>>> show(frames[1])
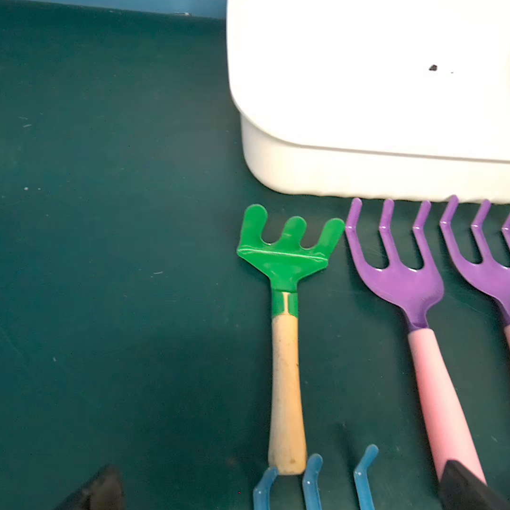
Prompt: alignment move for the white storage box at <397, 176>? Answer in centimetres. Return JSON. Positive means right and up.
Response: {"right_cm": 8.6, "up_cm": 4.3}

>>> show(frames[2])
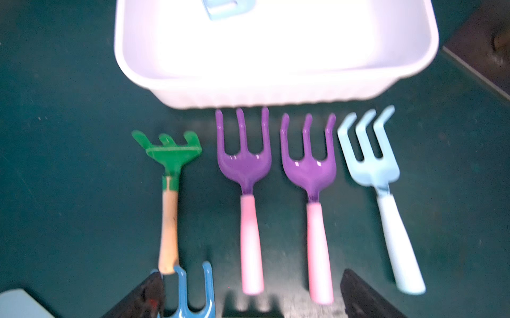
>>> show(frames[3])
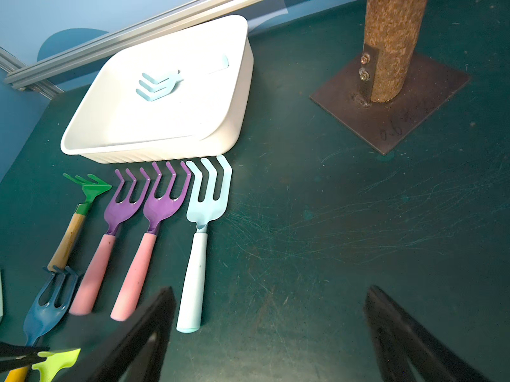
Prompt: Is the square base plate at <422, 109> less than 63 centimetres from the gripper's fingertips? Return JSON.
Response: {"estimate": true}

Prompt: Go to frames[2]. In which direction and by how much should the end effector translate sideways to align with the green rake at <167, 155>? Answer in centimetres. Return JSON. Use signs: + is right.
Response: {"right_cm": -10.8}

